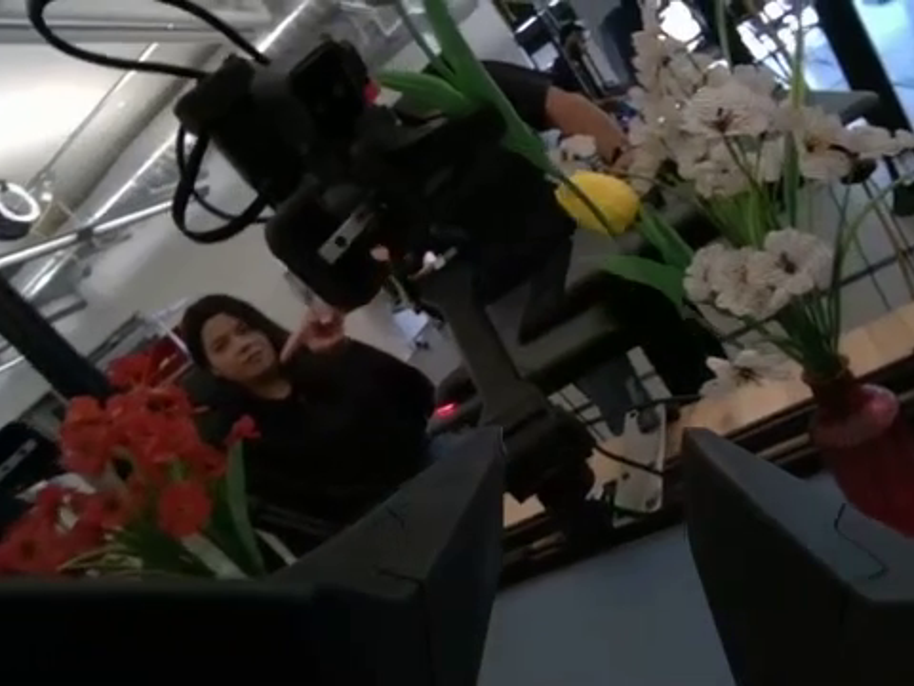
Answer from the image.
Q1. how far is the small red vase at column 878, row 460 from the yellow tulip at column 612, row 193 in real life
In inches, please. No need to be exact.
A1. About 9 in apart.

